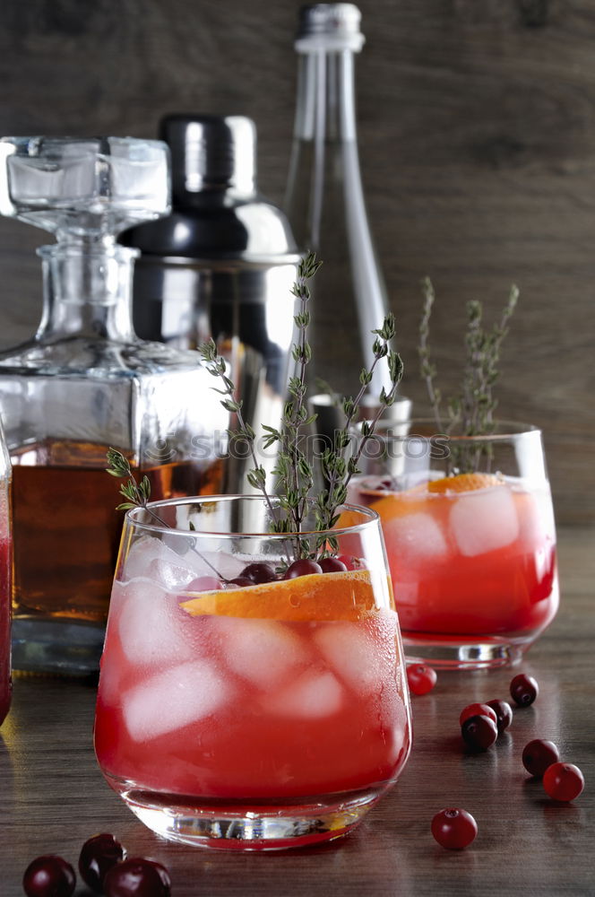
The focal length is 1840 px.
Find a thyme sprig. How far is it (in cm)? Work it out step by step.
Pixel: (298, 424)
Edges: (296, 559), (314, 255)
Apparent span = √((314 − 296)² + (559 − 255)²) = 305 px
True span ≈ 9.9 cm
Depth = focal length × true span / apparent span = 1840 × 9.9 / 305 = 59.7 cm
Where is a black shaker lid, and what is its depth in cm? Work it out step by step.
Pixel: (215, 196)
Edges: (192, 116), (231, 257)
Apparent span = √((231 − 192)² + (257 − 116)²) = 146 px
True span ≈ 6.7 cm
Depth = focal length × true span / apparent span = 1840 × 6.7 / 146 = 84.4 cm
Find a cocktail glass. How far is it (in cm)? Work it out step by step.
Pixel: (248, 676)
Edges: (216, 499), (280, 846)
Apparent span = √((280 − 216)² + (846 − 499)²) = 353 px
True span ≈ 10.6 cm
Depth = focal length × true span / apparent span = 1840 × 10.6 / 353 = 55.3 cm
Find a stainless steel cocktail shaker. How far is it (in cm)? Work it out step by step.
Pixel: (221, 265)
Edges: (194, 117), (248, 489)
Apparent span = √((248 − 194)² + (489 − 117)²) = 376 px
True span ≈ 17.1 cm
Depth = focal length × true span / apparent span = 1840 × 17.1 / 376 = 83.7 cm
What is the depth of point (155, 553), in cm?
56.4
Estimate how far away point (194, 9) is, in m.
1.03
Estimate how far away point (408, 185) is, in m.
1.06
